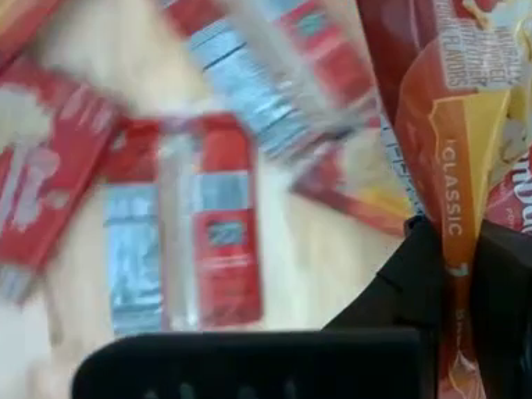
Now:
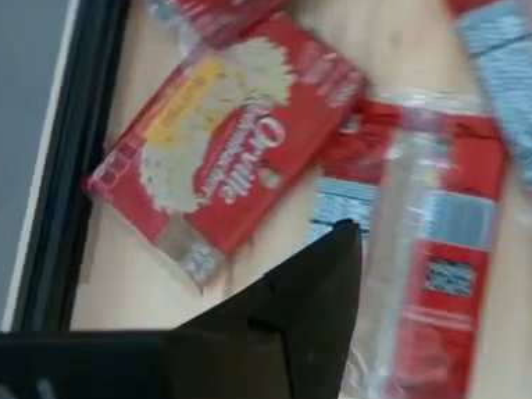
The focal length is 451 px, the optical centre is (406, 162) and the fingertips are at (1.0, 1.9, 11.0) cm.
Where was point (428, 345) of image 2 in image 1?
[222, 282]
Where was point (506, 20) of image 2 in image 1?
[224, 35]
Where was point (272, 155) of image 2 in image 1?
[52, 181]
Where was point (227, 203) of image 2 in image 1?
[20, 231]
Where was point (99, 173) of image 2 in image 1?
out of view
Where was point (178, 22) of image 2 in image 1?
out of view
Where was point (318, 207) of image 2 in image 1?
[110, 211]
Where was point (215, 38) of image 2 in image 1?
out of view
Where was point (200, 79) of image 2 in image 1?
out of view
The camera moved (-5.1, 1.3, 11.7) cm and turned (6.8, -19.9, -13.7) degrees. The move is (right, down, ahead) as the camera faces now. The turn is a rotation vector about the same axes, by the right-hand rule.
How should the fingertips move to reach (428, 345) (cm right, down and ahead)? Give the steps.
Match in image 1: (222, 282)
Lens distortion: small
Corrected for the turn = (222, 282) rotated by (-6.8, 19.9, 13.7) degrees = (356, 301)
Shift in x = 356 − 428 = -72 px
Pixels from centre = 356 − 406 = -50 px
Depth = (focal length × move right − pixels from centre × move ahead) / shift = (451 × (-5.1) − (-50) × 11.7) / (-72) = (-2300.1 − (-585)) / (-72) = -1715.1 / (-72) = 23.8 cm
Right of the camera = (x − centre x) × depth / focal length = (428 − 406) × 23.8 / 451 = 1.2 cm
Down from the camera = (y − centre y) × depth / focal length = (345 − 162) × 23.8 / 451 = 9.7 cm
Offset = (right, down, depth) − fingertips = (1.2, 9.7, 23.8) − (1.0, 1.9, 11.0) = (0.2, 7.8, 12.8) cm
Would the fingertips close on that exact spot? no
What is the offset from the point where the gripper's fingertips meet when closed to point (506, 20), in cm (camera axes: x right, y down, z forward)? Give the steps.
Match in image 1: (224, 35)
Lens distortion: small
Corrected for the turn = (224, 35) rotated by (-6.8, 19.9, 13.7) degrees = (416, 79)
Shift in x = 416 − 506 = -90 px
Pixels from centre = 416 − 406 = 10 px
Depth = (focal length × move right − pixels from centre × move ahead) / shift = (451 × (-5.1) − 10 × 11.7) / (-90) = (-2300.1 − 117) / (-90) = -2417.1 / (-90) = 26.9 cm
Right of the camera = (x − centre x) × depth / focal length = (506 − 406) × 26.9 / 451 = 6.0 cm
Down from the camera = (y − centre y) × depth / focal length = (20 − 162) × 26.9 / 451 = -8.5 cm
Offset = (right, down, depth) − fingertips = (6.0, -8.5, 26.9) − (1.0, 1.9, 11.0) = (5.0, -10.4, 15.9) cm
Would the fingertips close on that exact spot? no
